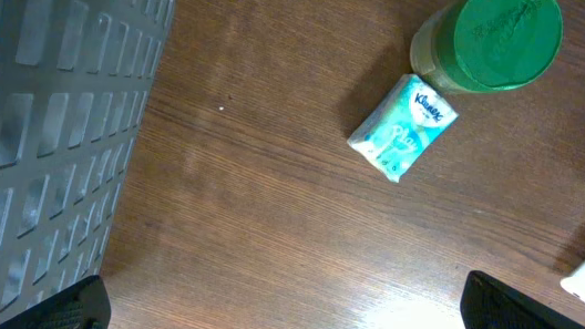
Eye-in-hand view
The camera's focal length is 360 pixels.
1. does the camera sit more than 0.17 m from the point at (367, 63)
yes
